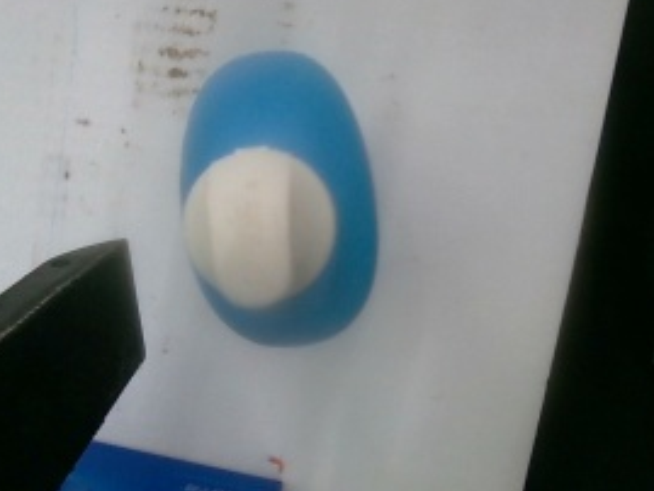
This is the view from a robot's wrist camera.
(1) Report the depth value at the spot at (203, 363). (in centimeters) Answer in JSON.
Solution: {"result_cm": 30.8}
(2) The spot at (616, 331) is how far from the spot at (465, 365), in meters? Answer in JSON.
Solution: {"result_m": 0.171}
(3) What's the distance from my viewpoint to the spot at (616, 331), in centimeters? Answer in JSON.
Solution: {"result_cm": 39.5}
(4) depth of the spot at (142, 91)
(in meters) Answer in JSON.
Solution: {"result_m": 0.300}
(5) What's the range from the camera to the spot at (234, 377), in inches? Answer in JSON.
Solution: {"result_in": 12.1}
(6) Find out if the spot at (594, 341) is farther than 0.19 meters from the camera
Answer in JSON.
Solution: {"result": true}
